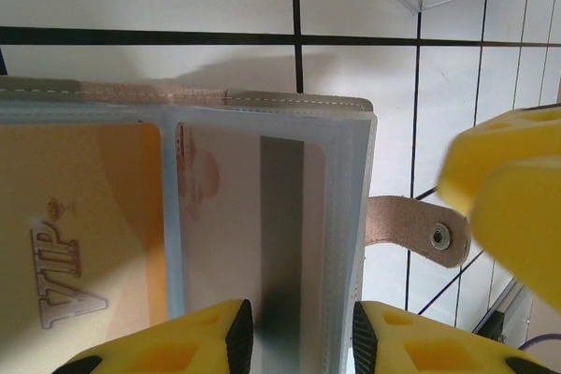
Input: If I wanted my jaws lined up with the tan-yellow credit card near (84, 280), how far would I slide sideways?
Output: 6 centimeters left
